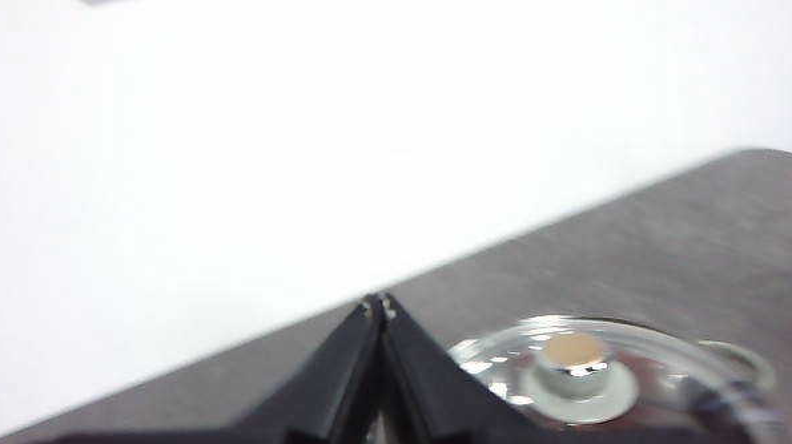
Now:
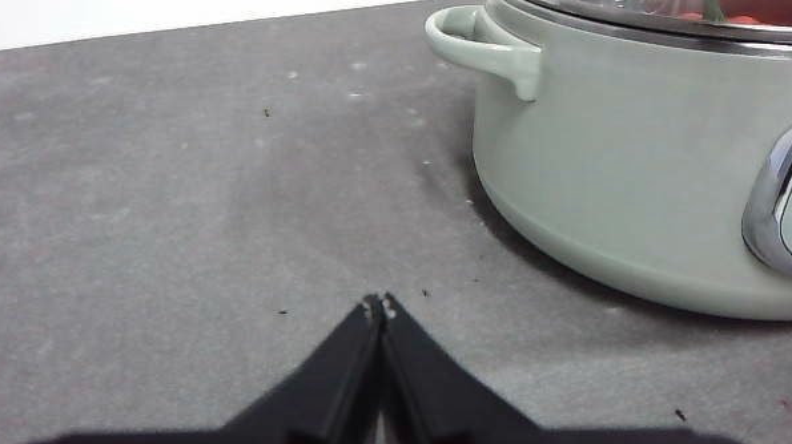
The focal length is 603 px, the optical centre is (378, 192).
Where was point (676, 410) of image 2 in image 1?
out of view
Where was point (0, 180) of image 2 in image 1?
out of view
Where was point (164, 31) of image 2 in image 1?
[113, 395]
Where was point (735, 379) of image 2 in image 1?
out of view
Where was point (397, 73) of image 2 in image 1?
hidden
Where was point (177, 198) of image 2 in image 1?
out of view
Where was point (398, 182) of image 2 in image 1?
out of view
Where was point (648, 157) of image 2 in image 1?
out of view
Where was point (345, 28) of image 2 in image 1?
[281, 359]
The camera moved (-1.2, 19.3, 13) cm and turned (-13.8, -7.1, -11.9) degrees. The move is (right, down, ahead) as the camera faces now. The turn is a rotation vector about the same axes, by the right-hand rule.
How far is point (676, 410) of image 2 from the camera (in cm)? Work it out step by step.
Same point in image 1: out of view, so can't triangulate
Depth ≈ 24.5 cm
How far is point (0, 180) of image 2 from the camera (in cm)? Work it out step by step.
Same point in image 1: out of view, so can't triangulate
Depth ≈ 43.9 cm
